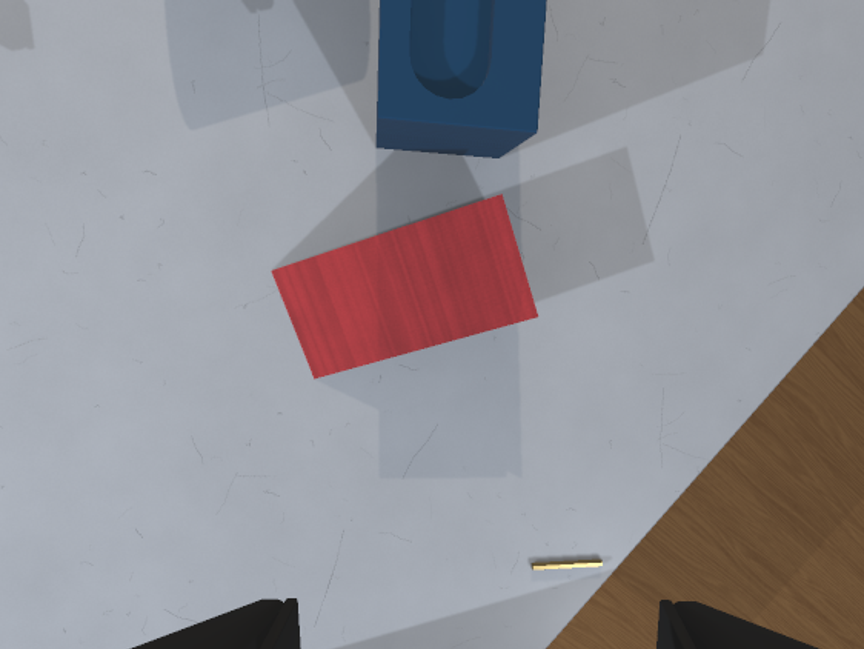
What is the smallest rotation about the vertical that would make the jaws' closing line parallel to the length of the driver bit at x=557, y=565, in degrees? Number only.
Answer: 2
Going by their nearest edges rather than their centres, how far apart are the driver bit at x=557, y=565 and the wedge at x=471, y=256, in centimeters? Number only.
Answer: 11.3
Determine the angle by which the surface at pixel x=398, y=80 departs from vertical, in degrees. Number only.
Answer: 90
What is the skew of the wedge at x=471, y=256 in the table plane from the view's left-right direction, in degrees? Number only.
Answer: 19
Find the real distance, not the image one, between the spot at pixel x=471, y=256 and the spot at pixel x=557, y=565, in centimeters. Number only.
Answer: 14.8
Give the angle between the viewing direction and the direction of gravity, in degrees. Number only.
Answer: 9
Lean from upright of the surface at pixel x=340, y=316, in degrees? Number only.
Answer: 70
